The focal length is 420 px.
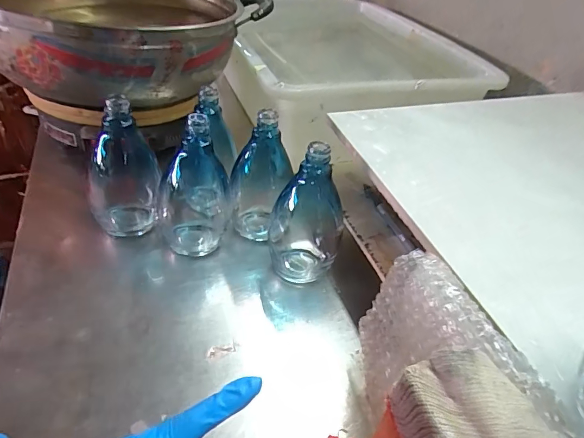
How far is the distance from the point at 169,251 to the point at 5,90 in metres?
0.877

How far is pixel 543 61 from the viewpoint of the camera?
665mm

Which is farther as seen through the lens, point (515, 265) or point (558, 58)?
point (558, 58)

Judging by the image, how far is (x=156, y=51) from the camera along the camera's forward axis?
456 mm

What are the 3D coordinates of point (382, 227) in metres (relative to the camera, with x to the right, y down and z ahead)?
(0.094, 0.009, 0.426)

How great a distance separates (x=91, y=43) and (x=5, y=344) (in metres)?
0.299

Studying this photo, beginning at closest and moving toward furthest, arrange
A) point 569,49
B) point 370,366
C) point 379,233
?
1. point 370,366
2. point 379,233
3. point 569,49

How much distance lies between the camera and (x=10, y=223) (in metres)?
1.186

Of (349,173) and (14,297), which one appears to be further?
(349,173)

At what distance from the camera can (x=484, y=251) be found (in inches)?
12.00

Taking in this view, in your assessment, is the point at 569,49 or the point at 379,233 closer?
the point at 379,233

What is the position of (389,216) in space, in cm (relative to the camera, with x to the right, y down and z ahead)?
(10.3, -0.3, 43.2)

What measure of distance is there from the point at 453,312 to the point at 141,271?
0.984 ft

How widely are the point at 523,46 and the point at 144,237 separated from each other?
2.304ft

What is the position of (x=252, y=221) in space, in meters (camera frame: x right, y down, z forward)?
(-0.046, 0.003, 0.492)

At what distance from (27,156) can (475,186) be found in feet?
3.575

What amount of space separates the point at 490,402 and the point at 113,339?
291 millimetres

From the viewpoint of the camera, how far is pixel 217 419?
0.212 m

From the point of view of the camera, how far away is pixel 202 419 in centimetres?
21.0

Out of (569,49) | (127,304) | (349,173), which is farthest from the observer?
(569,49)

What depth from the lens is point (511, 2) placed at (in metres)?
0.729

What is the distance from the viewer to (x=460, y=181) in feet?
1.203

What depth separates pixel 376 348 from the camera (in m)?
0.321
